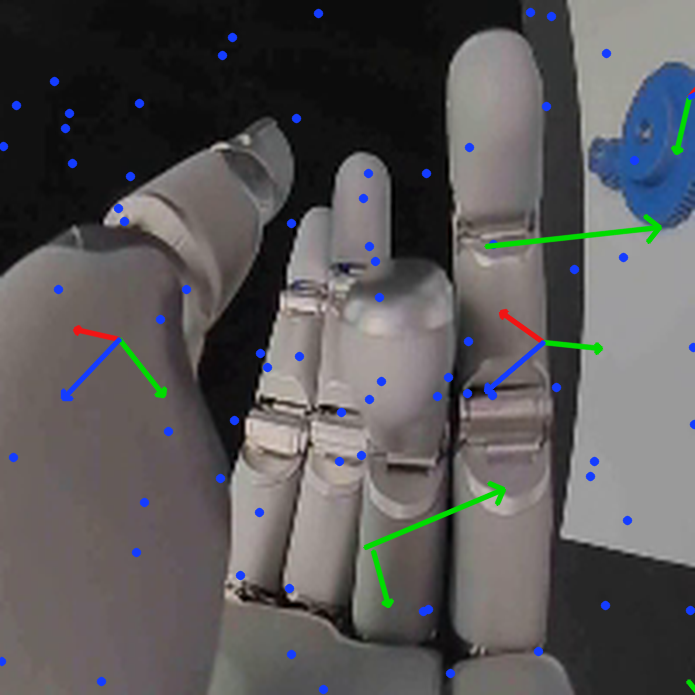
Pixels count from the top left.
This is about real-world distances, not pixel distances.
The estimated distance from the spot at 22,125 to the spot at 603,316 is 71.7 cm.
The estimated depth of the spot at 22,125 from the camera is 54.1 cm.
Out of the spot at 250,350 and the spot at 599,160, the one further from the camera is the spot at 250,350.
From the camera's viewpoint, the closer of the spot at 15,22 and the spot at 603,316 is the spot at 603,316.
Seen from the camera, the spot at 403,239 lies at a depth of 60.4 cm.
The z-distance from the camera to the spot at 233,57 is 60.0 cm.
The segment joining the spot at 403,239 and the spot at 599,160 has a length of 37.2 cm.
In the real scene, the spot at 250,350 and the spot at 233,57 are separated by 33.6 cm, point to point.
